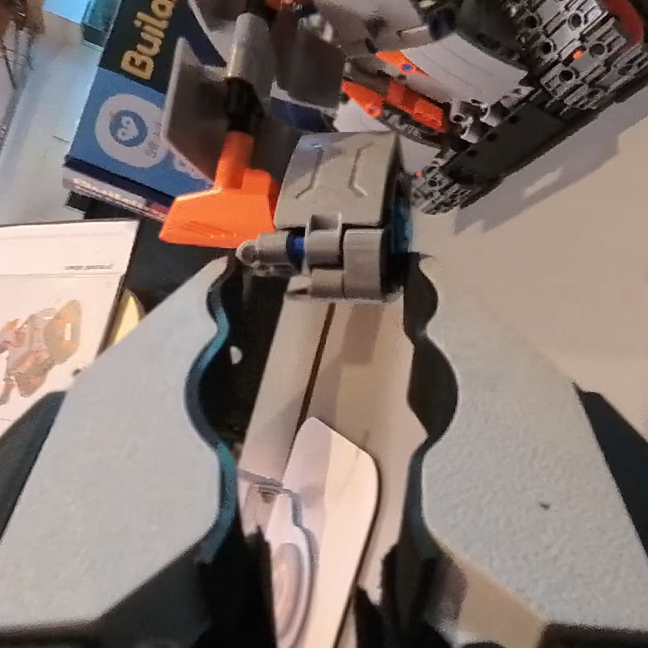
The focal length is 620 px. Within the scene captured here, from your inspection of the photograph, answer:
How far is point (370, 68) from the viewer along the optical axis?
0.947ft

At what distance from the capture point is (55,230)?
0.45m

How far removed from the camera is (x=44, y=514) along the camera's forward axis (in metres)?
0.07

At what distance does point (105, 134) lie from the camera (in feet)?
1.22

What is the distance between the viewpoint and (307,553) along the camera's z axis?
40.8 centimetres

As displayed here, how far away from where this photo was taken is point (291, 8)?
6.24 inches

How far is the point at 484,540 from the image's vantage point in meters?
0.07
